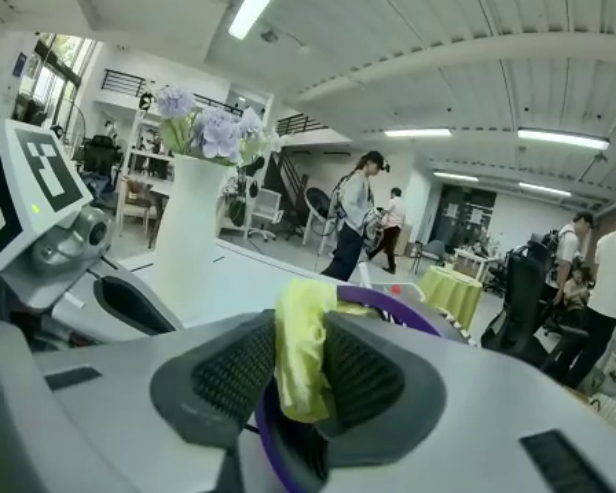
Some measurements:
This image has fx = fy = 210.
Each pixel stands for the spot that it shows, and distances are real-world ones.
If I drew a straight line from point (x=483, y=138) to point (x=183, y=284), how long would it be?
around 433.6 centimeters
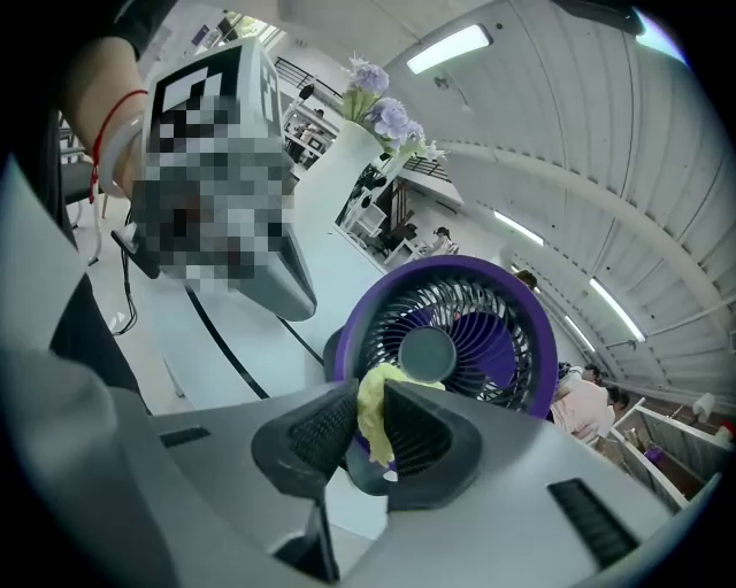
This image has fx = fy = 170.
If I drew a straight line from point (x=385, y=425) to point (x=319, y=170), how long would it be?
around 32.2 centimeters
